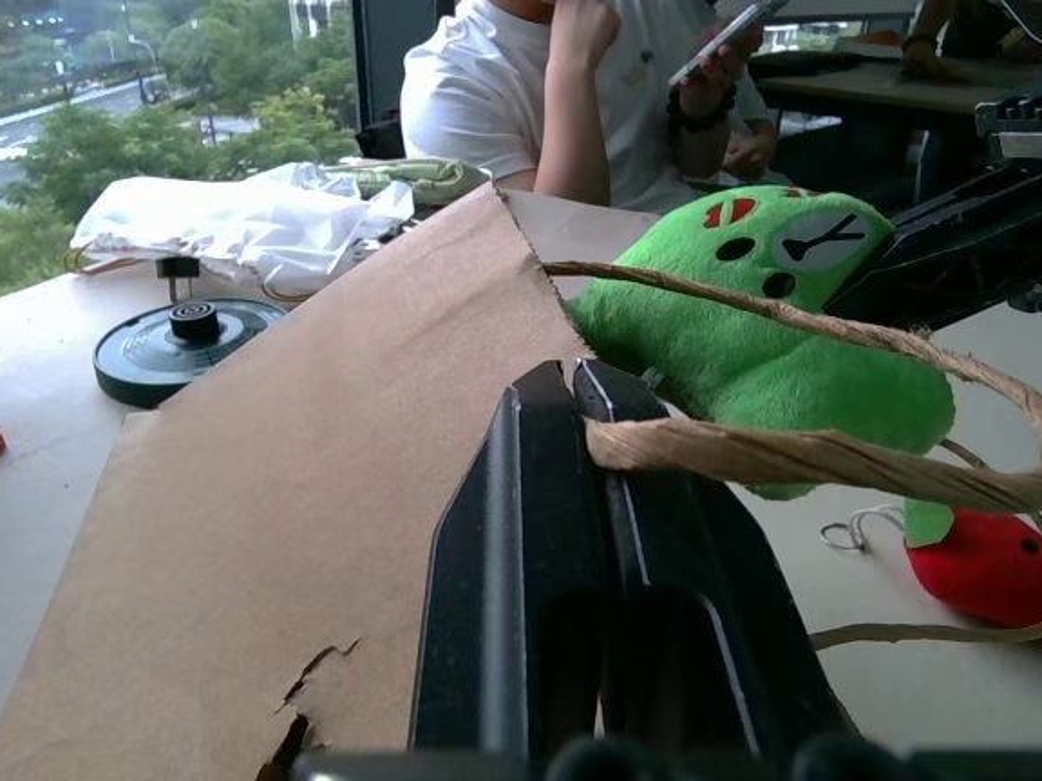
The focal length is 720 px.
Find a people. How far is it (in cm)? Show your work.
Position in the image: (538, 85)
Edge pixels: (448, 18), (731, 99)
Apparent size = √((731 - 448)² + (99 - 18)²) = 294 px
Physical size ≈ 38.6 cm
Depth = focal length × physical size / apparent size = 720 × 38.6 / 294 = 94.5 cm
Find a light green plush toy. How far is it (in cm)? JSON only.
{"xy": [731, 366], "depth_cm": 14.9}
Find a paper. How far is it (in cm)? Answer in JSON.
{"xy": [265, 514], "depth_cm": 14.8}
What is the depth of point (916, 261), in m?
0.16
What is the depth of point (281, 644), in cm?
11.6
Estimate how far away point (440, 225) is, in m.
0.19
